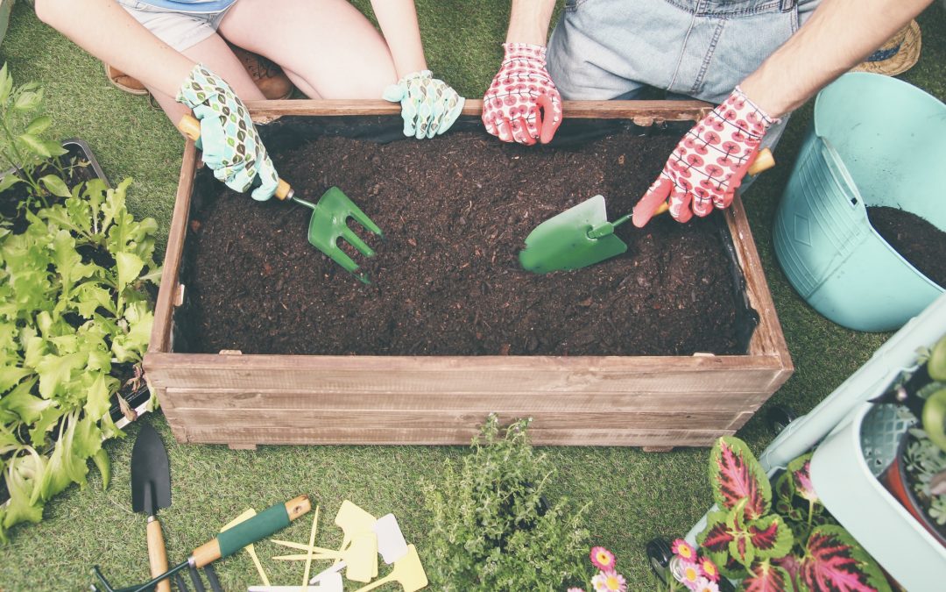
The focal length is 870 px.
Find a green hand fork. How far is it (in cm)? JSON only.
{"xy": [321, 215], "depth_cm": 107.7}
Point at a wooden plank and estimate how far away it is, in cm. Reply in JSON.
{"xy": [457, 379], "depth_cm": 98.0}
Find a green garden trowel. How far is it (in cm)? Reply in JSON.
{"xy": [588, 233], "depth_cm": 107.8}
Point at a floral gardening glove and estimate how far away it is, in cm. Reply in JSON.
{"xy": [708, 162], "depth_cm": 104.8}
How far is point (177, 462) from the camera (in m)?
1.124
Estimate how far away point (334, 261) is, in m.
1.096
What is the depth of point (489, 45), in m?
1.533
